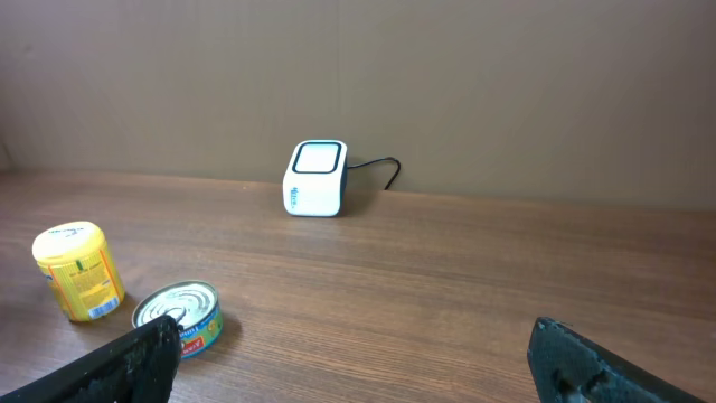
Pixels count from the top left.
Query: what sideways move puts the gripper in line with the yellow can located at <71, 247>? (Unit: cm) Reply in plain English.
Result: Estimate: 27 cm to the left.
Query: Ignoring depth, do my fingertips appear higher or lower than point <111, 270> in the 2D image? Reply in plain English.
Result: The fingertips are lower in the 2D image.
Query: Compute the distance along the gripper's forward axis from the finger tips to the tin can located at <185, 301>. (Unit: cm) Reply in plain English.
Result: 20 cm along the approach axis.
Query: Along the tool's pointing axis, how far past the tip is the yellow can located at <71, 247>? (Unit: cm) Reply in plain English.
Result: Looks like 21 cm.
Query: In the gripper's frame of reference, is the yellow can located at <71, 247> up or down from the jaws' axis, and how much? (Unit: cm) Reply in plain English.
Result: You'd move 11 cm down.
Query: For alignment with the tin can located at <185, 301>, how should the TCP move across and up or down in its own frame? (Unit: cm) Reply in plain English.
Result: Move 16 cm to the left and 16 cm down.
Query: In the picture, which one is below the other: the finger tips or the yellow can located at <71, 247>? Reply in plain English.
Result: The finger tips appear below the yellow can located at <71, 247> in the picture.
